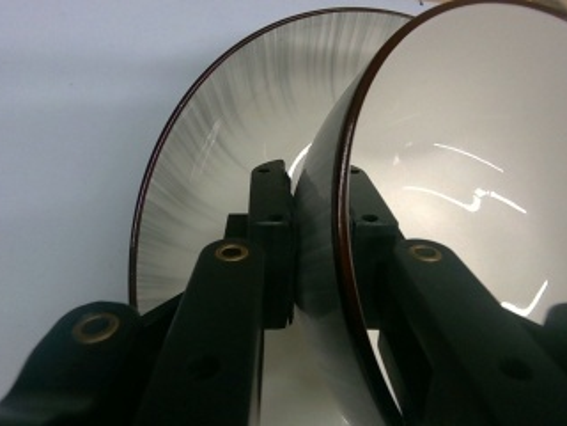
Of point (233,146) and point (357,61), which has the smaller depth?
Point (233,146)
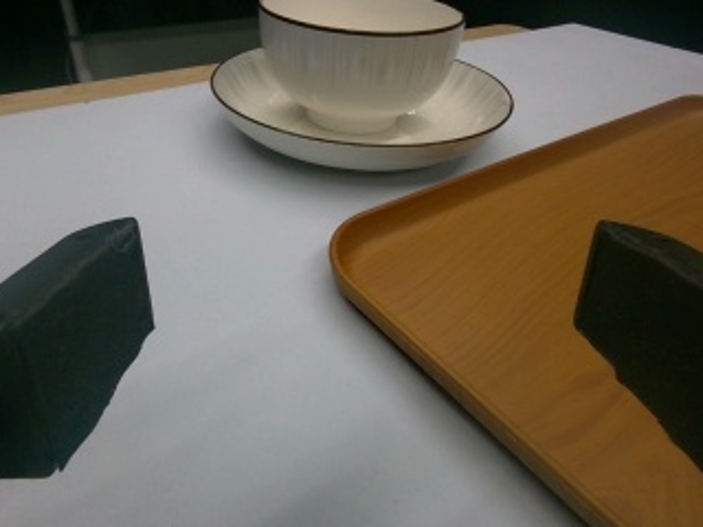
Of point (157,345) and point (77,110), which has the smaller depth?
Point (157,345)
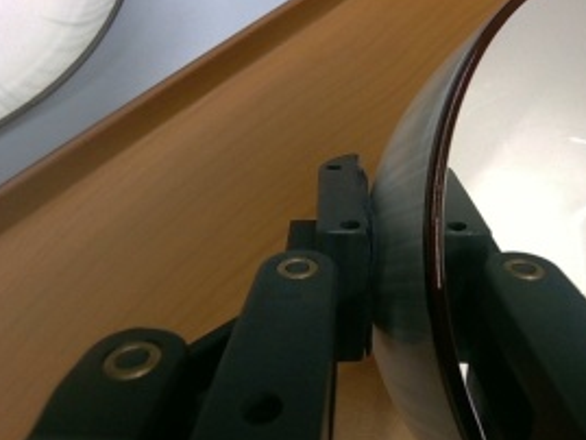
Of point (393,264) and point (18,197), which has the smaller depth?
Point (393,264)
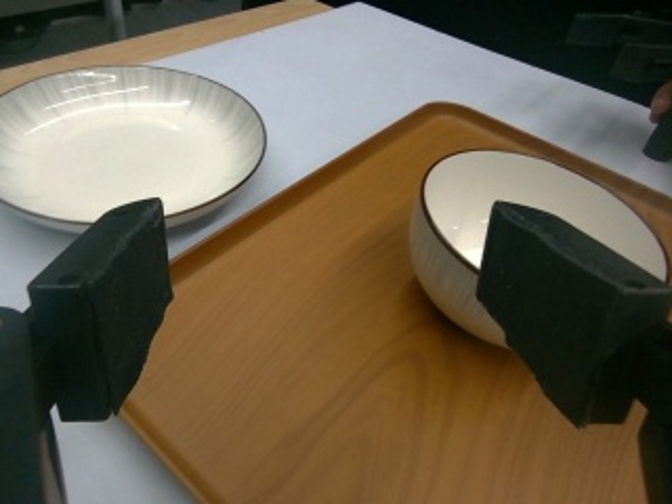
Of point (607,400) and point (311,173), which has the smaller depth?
Point (607,400)
